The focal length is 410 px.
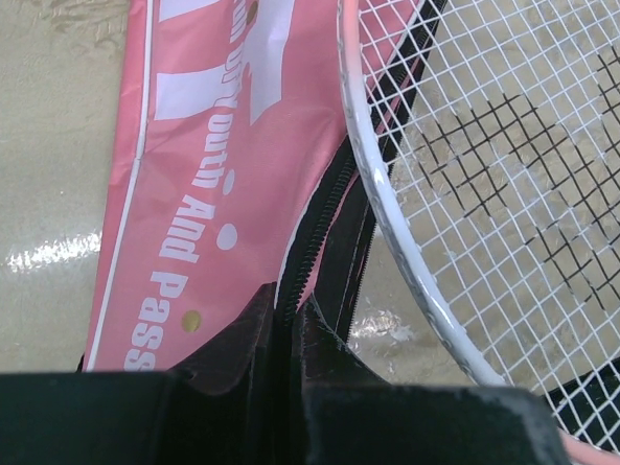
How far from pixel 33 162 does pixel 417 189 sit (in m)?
0.227

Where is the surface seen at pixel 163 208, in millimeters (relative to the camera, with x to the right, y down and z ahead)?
(-74, -12, 205)

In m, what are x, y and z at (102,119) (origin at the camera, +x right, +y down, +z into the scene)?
(-0.119, -0.065, 0.231)

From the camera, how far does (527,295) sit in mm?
275

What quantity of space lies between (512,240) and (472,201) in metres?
0.040

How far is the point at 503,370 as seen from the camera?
26.2cm

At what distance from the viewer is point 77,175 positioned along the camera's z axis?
226mm

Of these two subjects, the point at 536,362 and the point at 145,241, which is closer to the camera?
the point at 145,241

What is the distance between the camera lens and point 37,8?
0.231 m

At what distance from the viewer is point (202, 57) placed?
0.228m

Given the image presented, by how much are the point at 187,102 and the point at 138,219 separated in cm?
7.0

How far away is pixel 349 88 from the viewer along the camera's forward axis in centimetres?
12.7

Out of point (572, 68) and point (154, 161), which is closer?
point (154, 161)

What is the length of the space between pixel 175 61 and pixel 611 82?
319 mm

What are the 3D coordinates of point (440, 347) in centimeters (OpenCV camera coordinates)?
(8.3, 7.3, 25.8)

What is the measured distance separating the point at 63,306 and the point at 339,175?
0.579ft

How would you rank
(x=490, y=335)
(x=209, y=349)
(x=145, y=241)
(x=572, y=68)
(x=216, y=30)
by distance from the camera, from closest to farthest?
(x=209, y=349)
(x=145, y=241)
(x=216, y=30)
(x=490, y=335)
(x=572, y=68)

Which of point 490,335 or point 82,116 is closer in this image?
point 82,116

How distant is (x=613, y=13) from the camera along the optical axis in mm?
316

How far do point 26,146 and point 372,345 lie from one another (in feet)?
0.749

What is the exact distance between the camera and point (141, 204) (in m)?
0.214

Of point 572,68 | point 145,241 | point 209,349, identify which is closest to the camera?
point 209,349

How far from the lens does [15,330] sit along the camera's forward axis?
212 mm
